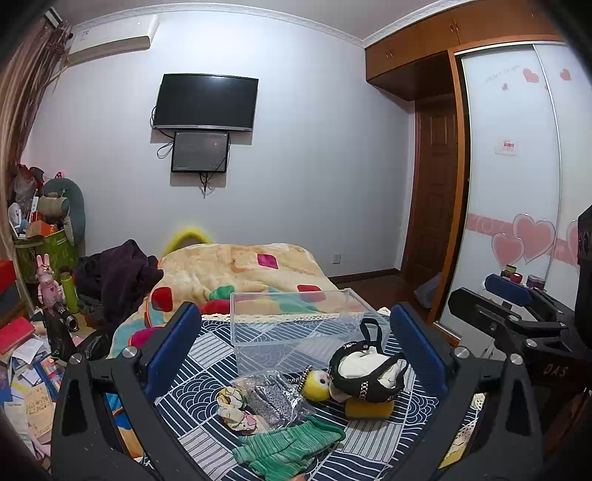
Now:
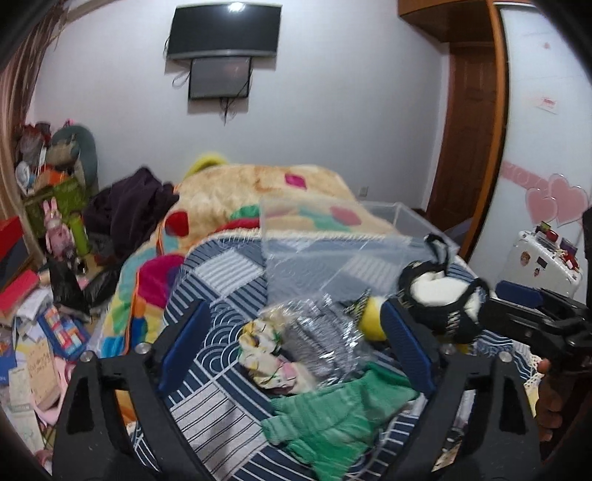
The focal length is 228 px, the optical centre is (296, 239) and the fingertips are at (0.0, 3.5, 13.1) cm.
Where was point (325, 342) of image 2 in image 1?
[274, 402]
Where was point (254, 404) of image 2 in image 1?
[227, 440]
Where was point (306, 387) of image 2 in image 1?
[263, 430]
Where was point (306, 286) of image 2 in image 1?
[267, 362]
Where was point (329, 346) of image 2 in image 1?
[277, 404]
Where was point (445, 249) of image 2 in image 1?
[378, 329]
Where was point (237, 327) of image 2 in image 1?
[216, 391]
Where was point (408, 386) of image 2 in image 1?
[335, 431]
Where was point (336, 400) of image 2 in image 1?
[280, 437]
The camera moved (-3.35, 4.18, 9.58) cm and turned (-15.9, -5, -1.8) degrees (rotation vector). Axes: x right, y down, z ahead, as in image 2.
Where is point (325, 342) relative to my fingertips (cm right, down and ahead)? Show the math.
In image 1: (274, 402)
Lens distortion: too large to triangulate
Estimated depth ≈ 17.4 cm
Right of the camera ≈ 2.4 cm
Down from the camera ≈ 8.6 cm
Offset = (right, down, depth) − fingertips = (2.4, 8.6, 17.4) − (0.0, 3.5, 13.1) = (2.4, 5.1, 4.3) cm
Would closing now pinch that exact spot? no
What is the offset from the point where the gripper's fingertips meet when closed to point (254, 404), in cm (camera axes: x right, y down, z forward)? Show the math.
In image 1: (227, 440)
Lens distortion: too large to triangulate
Estimated depth ≈ 14.7 cm
Right of the camera ≈ -3.4 cm
Down from the camera ≈ 13.4 cm
Offset = (right, down, depth) − fingertips = (-3.4, 13.4, 14.7) − (0.0, 3.5, 13.1) = (-3.4, 9.9, 1.6) cm
Would closing now pinch that exact spot? no
